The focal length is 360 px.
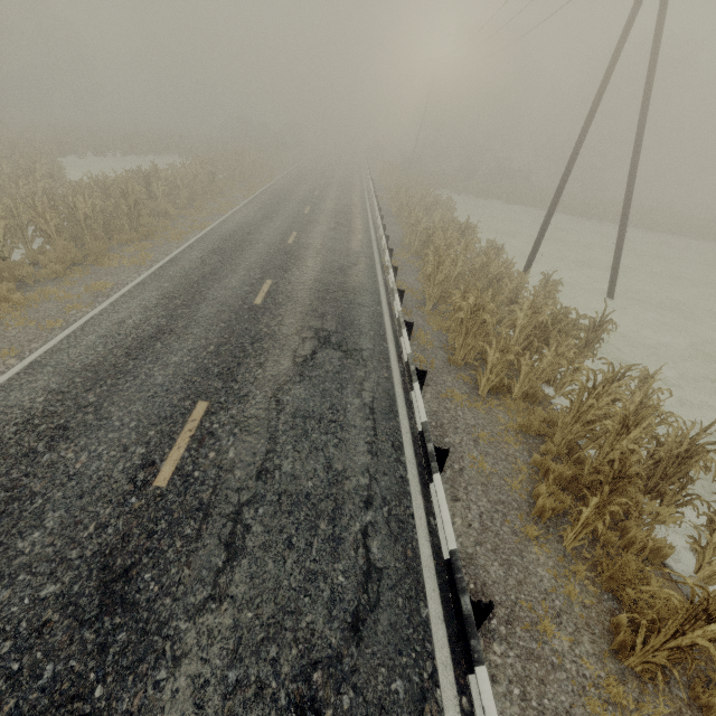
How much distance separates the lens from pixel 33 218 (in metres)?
11.0

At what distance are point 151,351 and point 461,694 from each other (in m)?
7.41

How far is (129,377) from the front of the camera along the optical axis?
6664 mm

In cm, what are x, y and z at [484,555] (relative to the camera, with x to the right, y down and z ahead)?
(174, 271, 492)

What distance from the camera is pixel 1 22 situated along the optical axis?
105ft

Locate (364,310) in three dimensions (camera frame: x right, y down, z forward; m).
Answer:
(0.18, -1.39, 10.43)

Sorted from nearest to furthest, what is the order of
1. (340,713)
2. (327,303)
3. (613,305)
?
1. (340,713)
2. (327,303)
3. (613,305)

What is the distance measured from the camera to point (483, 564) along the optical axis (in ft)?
15.8

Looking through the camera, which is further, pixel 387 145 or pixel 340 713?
pixel 387 145

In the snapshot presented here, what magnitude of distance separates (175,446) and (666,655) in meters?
6.49

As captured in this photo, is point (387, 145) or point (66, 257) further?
point (387, 145)

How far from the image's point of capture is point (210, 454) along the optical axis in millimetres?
5410

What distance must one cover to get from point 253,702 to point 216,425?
3612 millimetres

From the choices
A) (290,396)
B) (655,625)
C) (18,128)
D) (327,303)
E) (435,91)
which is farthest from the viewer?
(435,91)

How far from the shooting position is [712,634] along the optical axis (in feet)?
11.2

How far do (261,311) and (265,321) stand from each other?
1.84 ft

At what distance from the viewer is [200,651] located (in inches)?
137

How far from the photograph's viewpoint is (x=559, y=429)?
6801 mm

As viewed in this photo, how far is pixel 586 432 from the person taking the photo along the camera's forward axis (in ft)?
21.4

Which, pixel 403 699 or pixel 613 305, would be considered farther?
pixel 613 305
